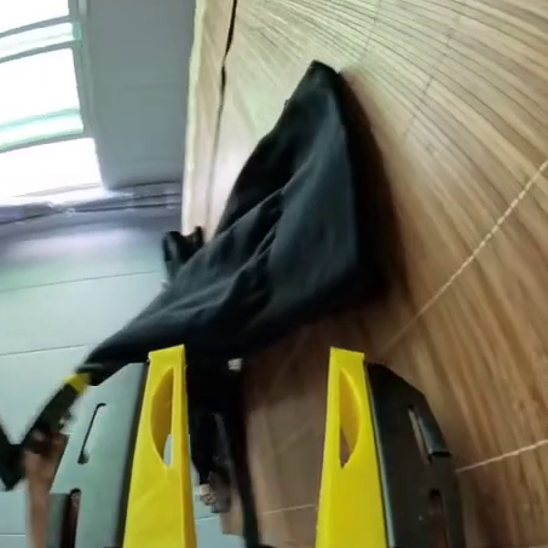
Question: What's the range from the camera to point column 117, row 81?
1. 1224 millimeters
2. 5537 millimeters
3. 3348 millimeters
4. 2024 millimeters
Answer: 4

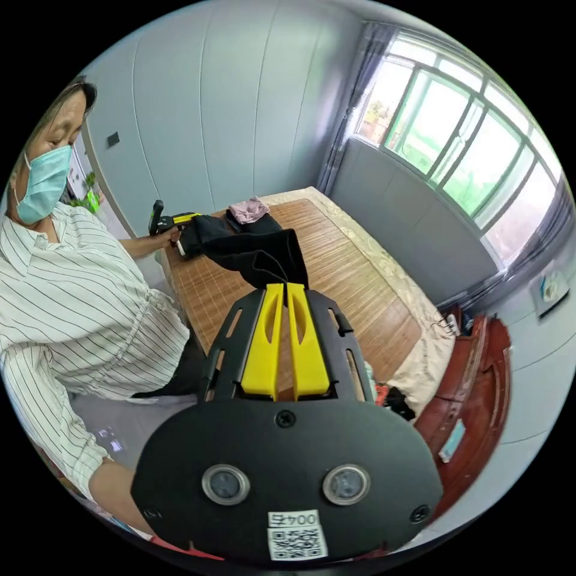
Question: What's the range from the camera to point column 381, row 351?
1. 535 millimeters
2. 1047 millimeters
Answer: 2

